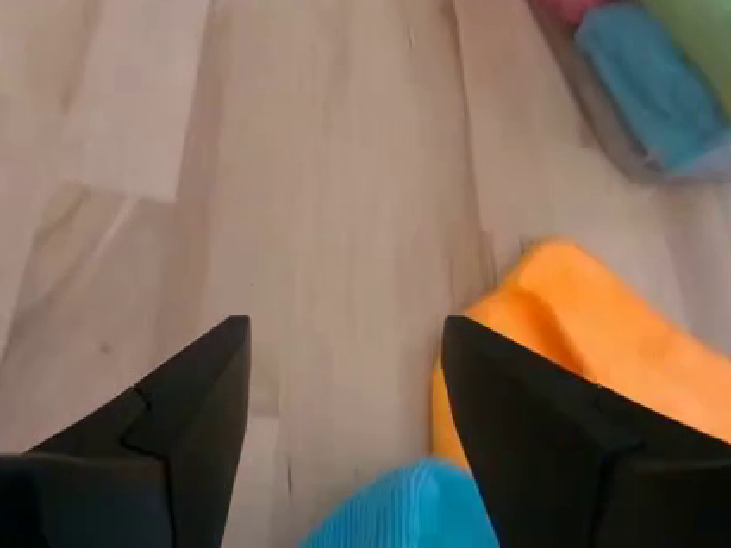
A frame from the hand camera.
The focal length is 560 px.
find the forward offset of the orange microfiber towel at (561,307) from the fingertips along the tool axis
A. 11.3 centimetres B. 5.7 centimetres
A.
Would moving the gripper 40 centimetres in its pointing direction leave it still before the cloth at (676,123)?
A. No B. Yes
A.
lateral offset of the cloth at (676,123) from the gripper fingers?
A. left by 18.2 centimetres B. right by 18.2 centimetres
B.
Give the lateral move that would center the gripper on the orange microfiber towel at (561,307).
A. left by 9.6 centimetres B. right by 9.6 centimetres
B.
